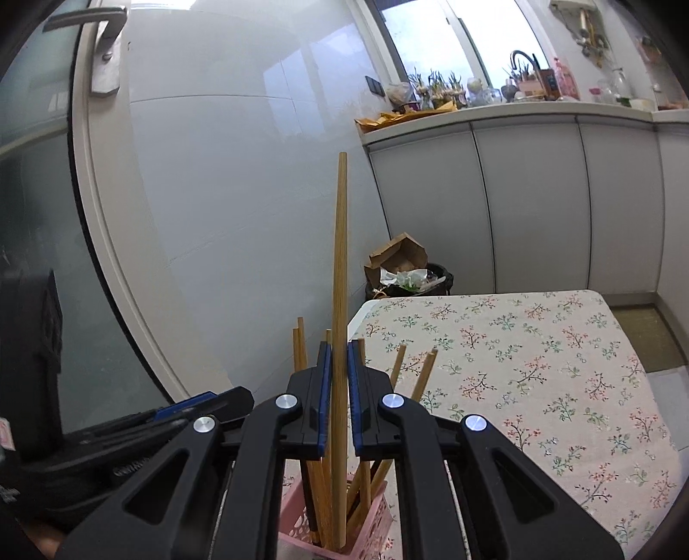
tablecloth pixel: (538, 366)
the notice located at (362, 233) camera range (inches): Not in the image.
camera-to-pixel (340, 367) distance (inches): 4.3
